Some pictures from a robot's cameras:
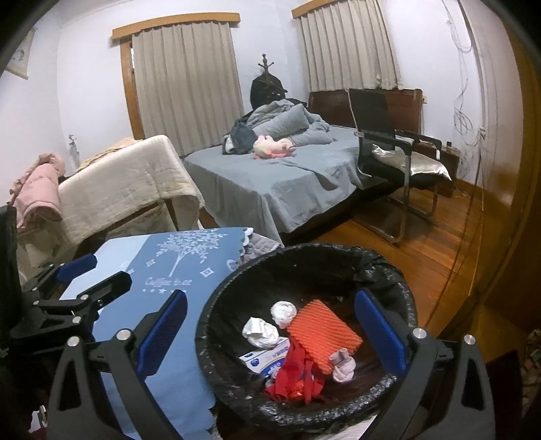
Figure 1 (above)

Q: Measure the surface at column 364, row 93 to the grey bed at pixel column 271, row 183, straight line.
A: about 93.1 centimetres
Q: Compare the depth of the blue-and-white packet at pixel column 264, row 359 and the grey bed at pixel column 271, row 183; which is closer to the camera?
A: the blue-and-white packet
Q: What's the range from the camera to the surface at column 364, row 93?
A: about 106.2 centimetres
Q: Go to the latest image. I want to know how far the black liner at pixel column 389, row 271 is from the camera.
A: about 30.8 centimetres
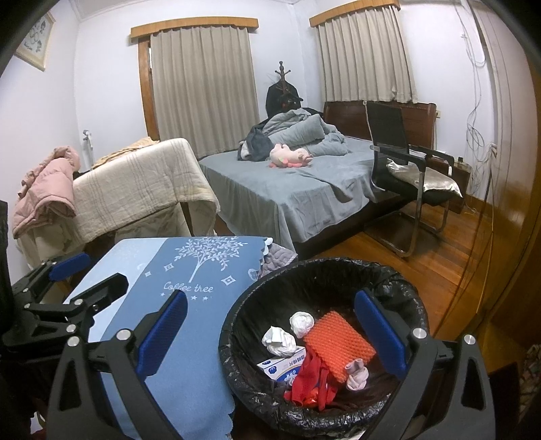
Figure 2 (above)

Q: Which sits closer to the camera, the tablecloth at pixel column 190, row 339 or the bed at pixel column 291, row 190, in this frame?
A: the tablecloth
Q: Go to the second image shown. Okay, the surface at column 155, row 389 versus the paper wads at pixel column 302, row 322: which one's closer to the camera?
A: the surface at column 155, row 389
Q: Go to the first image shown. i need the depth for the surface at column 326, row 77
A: about 228.6 centimetres
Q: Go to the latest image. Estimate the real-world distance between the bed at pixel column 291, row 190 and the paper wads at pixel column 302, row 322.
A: about 73.7 centimetres
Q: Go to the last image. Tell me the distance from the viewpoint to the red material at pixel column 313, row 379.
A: about 31.4 centimetres
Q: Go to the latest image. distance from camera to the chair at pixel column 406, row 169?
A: about 110.0 centimetres
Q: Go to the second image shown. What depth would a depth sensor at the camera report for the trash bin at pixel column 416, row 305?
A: about 27.1 centimetres
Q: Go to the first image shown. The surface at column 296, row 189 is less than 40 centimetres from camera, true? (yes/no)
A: no
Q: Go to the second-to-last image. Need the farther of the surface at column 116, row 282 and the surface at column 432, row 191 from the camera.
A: the surface at column 432, row 191
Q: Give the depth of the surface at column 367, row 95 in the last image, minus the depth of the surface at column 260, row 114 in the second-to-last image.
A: 36.5 centimetres
